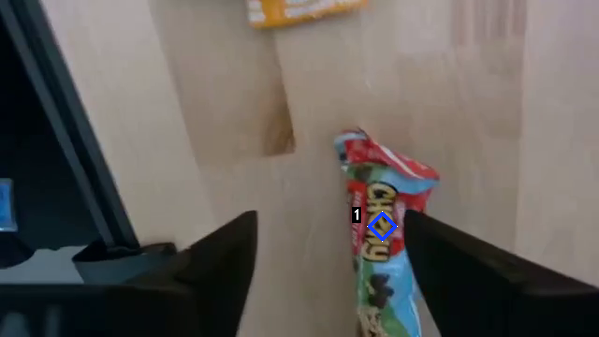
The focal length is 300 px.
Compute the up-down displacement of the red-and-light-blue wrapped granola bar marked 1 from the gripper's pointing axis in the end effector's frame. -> Move 0.006 m down.
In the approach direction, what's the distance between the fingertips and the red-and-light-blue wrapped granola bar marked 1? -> It's 0.006 m.
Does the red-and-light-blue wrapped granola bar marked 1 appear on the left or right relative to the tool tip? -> Pretty sure it's right.
